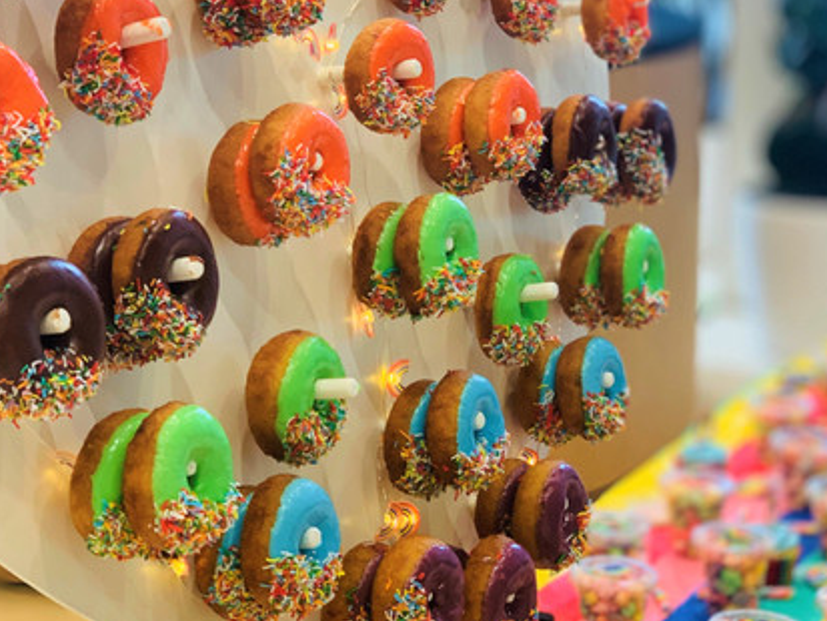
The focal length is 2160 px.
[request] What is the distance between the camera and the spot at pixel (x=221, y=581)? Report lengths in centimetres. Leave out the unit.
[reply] 130
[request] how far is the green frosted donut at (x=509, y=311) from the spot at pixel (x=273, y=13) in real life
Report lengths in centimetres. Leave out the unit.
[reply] 30
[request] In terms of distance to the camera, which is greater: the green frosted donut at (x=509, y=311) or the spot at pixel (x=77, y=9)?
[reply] green frosted donut at (x=509, y=311)
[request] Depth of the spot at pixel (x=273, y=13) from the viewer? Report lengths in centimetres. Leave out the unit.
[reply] 130
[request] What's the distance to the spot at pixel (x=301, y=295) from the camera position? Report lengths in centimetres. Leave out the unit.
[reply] 139
